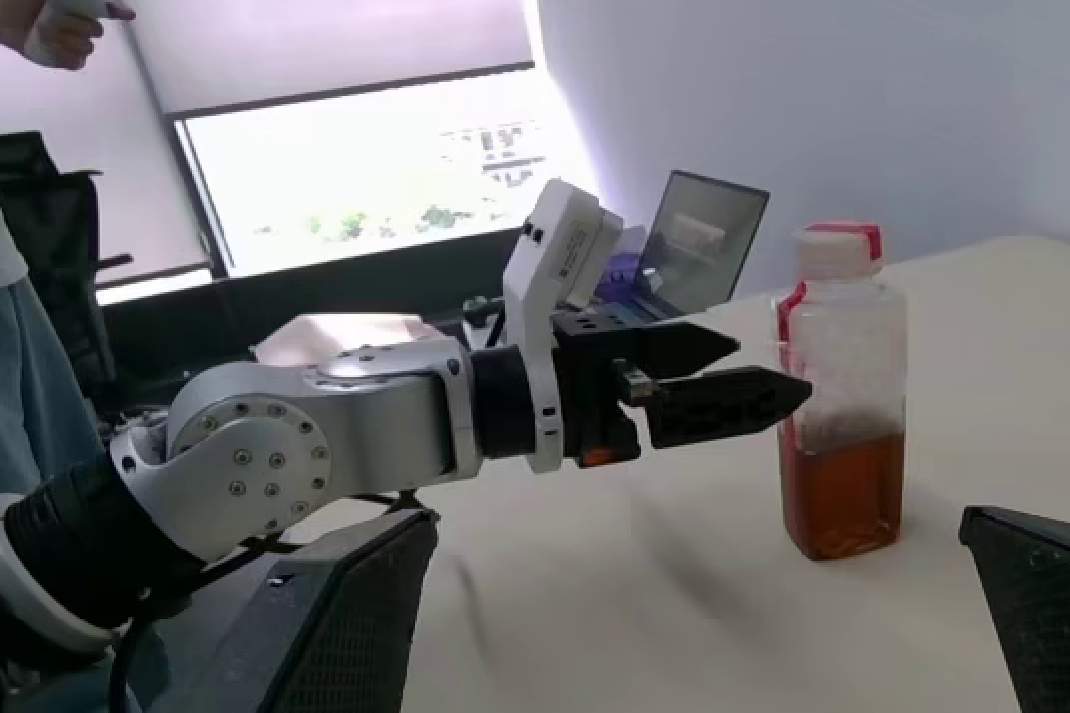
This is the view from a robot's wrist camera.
(1) Does the cap seen at (833,250) measure less than 2in in width? Format: JSON
Solution: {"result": true}
(2) the move from the bottle seen at (841,324) to the cap seen at (833,250) in camera left/right, up/down, forward/back? Answer in inches. Use signs: + is right and up and forward. Format: JSON
Solution: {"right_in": -0.2, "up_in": 1.3, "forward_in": -0.1}
